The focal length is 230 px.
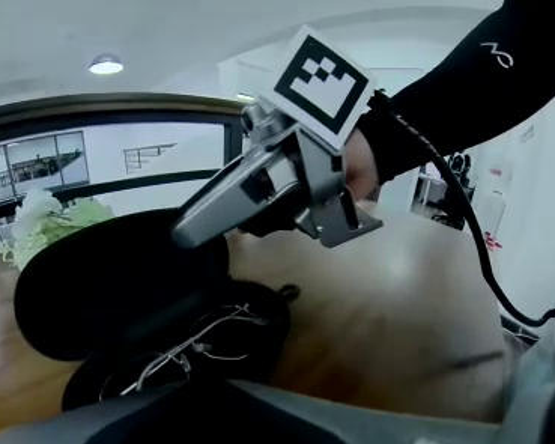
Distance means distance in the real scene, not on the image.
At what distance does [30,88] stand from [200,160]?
4.205m

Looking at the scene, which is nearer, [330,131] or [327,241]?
[330,131]

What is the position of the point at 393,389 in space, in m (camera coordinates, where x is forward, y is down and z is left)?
(0.132, 0.107, -0.088)

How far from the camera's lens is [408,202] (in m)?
3.781

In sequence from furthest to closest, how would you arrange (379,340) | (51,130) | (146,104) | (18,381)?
(146,104)
(51,130)
(379,340)
(18,381)

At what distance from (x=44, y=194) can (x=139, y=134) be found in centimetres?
514.8

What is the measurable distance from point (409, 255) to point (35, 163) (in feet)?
19.435

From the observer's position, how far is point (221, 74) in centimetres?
309.2

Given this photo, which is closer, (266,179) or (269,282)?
(266,179)

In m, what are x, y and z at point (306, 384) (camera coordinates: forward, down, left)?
(0.127, 0.101, -0.024)

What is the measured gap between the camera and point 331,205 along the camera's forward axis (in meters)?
0.193

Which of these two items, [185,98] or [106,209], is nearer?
[106,209]

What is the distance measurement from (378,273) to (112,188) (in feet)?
1.996

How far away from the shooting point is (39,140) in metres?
3.191

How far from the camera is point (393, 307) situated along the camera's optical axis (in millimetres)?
228

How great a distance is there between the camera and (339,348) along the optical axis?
0.538 ft

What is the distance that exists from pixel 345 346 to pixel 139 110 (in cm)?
63.2

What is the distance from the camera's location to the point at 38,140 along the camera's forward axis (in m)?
3.164

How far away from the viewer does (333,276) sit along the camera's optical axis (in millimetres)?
274

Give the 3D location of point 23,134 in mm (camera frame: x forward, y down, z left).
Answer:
(296, -233, 516)

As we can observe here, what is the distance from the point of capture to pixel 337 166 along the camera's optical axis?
16.6 centimetres

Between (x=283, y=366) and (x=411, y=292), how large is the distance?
0.650 feet

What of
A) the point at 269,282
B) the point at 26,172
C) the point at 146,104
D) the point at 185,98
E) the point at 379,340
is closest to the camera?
the point at 379,340
